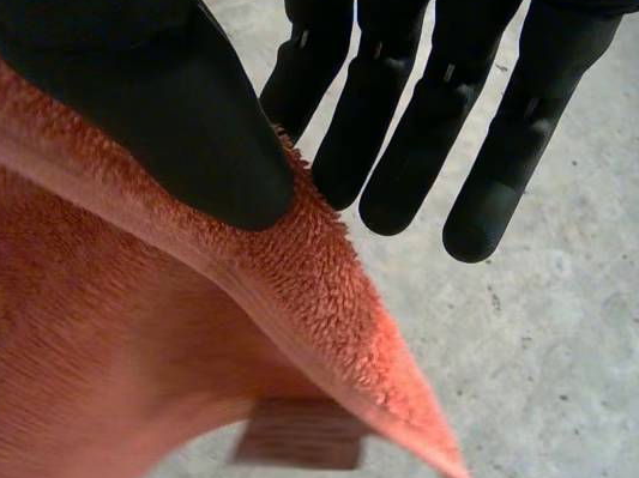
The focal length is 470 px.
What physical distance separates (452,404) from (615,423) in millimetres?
290

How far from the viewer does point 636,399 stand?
714 mm

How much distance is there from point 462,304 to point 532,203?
0.716 feet

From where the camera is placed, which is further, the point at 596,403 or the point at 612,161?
the point at 612,161

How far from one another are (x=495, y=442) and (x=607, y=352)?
253mm

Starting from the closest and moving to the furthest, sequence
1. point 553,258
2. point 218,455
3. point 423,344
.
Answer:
point 218,455
point 423,344
point 553,258

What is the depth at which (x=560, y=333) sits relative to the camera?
0.693 metres

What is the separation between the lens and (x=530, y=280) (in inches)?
27.40

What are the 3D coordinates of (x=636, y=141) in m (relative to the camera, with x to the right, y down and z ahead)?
(0.577, -0.177, 0.846)

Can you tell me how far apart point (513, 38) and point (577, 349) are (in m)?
0.518

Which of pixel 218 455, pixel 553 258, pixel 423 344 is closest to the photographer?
pixel 218 455

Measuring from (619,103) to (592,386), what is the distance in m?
0.516

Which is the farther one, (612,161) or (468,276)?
(612,161)

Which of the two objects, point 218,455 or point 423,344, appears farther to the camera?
point 423,344

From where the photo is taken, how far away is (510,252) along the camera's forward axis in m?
0.694

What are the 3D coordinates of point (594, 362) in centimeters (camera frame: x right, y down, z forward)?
(41.7, 18.8, 70.2)

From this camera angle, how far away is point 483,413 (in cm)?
61.9

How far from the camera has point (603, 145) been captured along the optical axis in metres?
0.814

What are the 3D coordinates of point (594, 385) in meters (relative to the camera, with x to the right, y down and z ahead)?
(0.412, 0.219, 0.691)

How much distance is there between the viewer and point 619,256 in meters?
0.771

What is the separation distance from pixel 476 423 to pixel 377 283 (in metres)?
0.229

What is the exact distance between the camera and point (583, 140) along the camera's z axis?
799 mm

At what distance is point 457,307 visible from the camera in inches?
25.29
